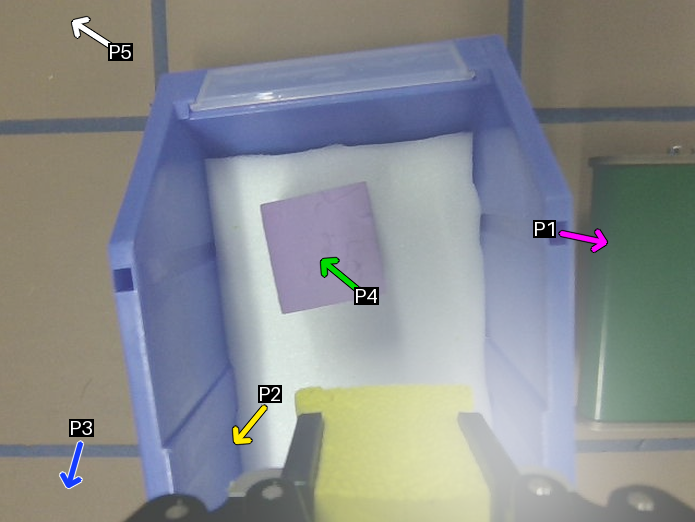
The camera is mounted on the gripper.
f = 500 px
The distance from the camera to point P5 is 0.34 m.
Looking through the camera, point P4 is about 0.26 m away.
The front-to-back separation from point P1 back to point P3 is 0.11 m.
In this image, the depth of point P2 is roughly 0.33 m.
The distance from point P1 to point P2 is 0.26 m.
